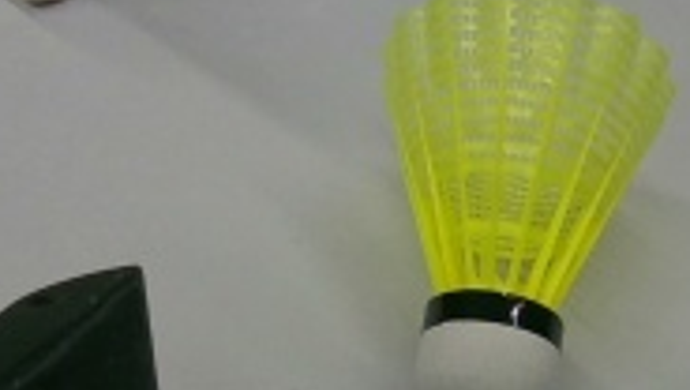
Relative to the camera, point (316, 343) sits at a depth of 0.171m.
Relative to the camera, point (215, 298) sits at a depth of 0.180m.
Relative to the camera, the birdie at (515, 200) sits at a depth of 0.147m.
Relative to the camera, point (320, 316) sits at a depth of 0.175m.
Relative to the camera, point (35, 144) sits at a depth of 0.218m.
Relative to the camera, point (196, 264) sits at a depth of 0.187m.
